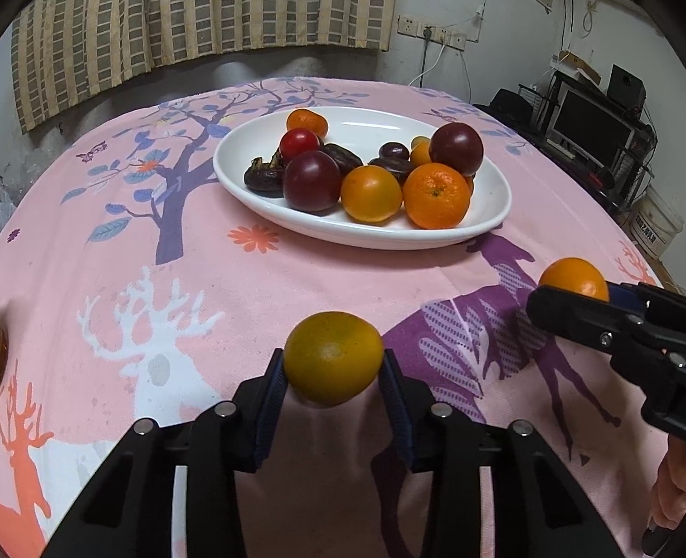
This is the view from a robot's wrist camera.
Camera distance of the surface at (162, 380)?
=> 10.8 centimeters
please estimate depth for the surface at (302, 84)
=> 44.7 centimeters
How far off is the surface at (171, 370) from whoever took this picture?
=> 11.2 centimeters
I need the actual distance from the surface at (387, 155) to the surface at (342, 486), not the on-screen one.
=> 24.6 centimeters
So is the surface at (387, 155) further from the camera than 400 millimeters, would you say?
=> No
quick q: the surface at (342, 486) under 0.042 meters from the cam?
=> No
